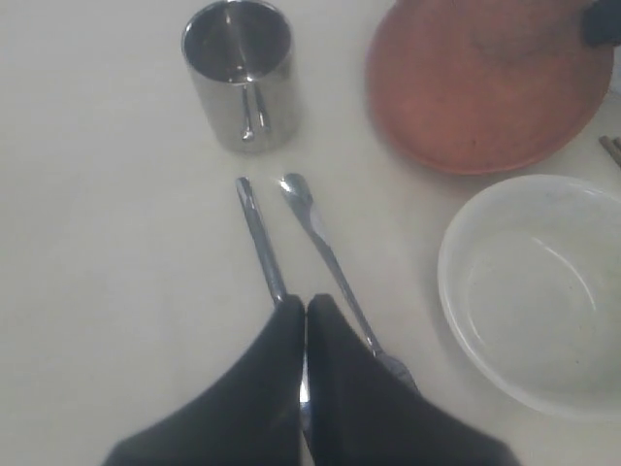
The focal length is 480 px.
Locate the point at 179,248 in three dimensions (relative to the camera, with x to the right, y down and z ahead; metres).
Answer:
(-0.086, 0.024, 0.317)

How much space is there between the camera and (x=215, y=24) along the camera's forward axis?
30.2cm

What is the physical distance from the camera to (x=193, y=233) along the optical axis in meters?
0.322

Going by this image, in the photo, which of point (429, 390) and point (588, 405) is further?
point (429, 390)

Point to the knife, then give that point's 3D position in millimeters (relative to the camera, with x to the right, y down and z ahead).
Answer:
(260, 238), at (-32, 18, 316)

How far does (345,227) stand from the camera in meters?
0.320

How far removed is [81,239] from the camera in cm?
32.2

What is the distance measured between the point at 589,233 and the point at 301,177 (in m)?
0.180

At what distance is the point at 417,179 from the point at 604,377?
0.157 meters

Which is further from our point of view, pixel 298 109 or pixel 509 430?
pixel 298 109

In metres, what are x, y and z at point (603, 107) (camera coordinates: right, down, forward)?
(0.215, -0.076, 0.353)

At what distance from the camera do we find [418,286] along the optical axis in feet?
0.983

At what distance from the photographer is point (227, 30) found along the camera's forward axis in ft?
1.014

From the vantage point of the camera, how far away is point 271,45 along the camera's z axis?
0.310m

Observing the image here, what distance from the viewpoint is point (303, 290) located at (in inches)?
11.87

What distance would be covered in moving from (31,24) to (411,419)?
0.464m

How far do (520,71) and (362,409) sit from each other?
0.335 m

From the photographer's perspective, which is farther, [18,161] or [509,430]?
[18,161]
